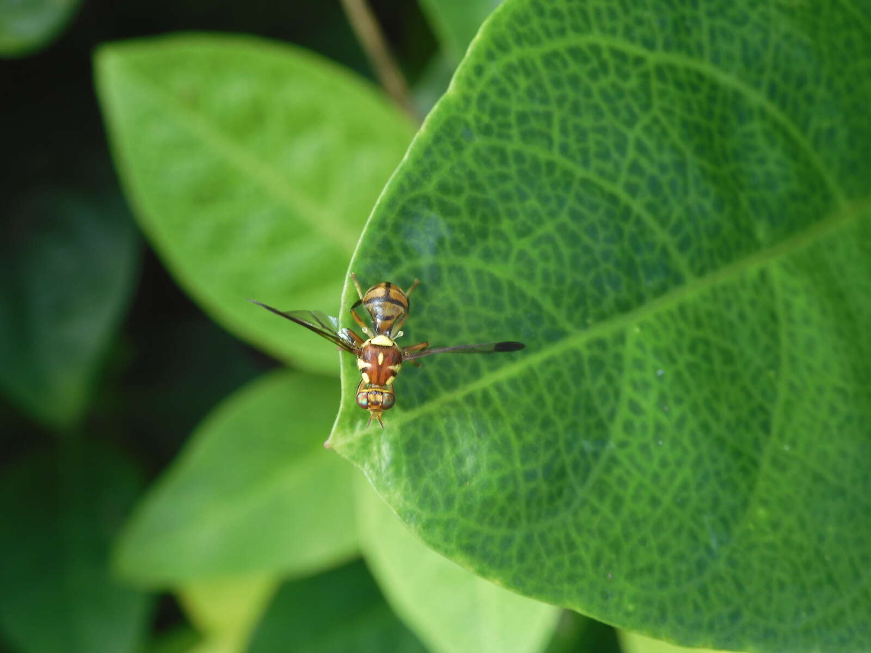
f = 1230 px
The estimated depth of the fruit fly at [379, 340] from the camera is 7 centimetres.
